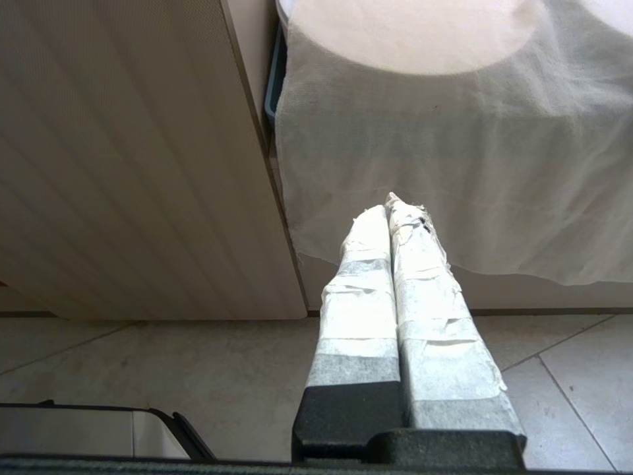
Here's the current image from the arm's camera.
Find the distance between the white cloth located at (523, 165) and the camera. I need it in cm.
About 36.6 centimeters
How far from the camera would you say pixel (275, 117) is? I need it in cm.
About 35.6 centimeters
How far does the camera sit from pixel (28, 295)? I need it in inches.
About 25.6 inches
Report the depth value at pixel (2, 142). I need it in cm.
About 37.3 centimeters
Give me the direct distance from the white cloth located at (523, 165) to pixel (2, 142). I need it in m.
About 0.447 meters
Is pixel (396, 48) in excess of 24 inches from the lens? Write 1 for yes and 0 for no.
0
